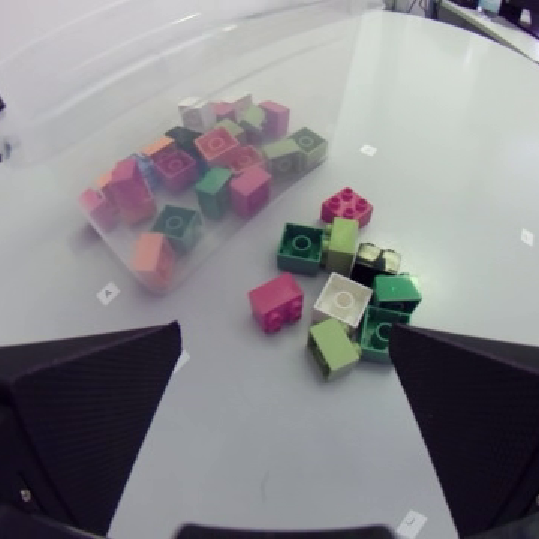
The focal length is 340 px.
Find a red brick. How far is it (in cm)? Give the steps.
Position in the image: (276, 301)
Endpoints: (254, 316), (301, 291)
Size in the image = sqrt((301 - 254)^2 + (316 - 291)^2) = 53 px
Physical size: about 3.5 cm
Distance = focal length * physical size / size in the image = 340 * 3.5 / 53 = 22.5 cm
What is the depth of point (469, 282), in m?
0.255
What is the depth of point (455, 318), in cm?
23.6
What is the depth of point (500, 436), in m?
0.044
